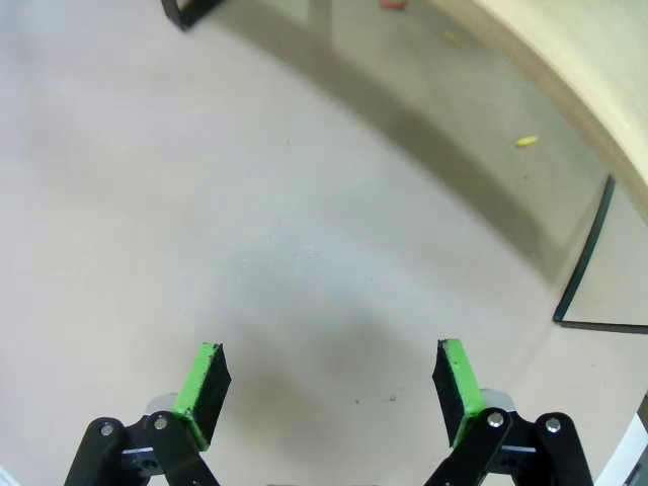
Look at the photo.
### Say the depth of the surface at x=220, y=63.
25.0 centimeters

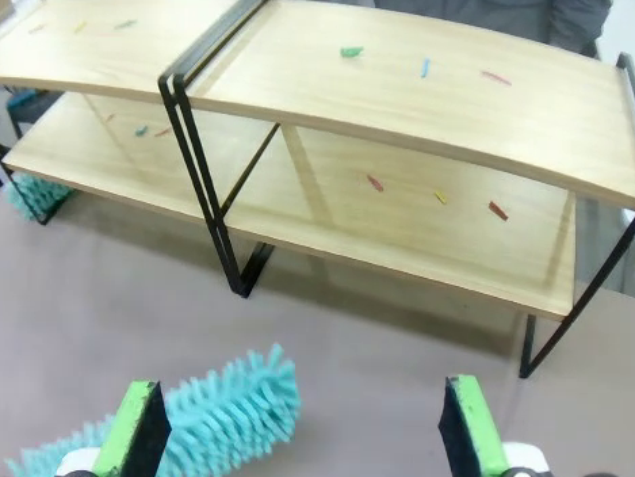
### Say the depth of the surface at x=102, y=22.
52.0 centimeters

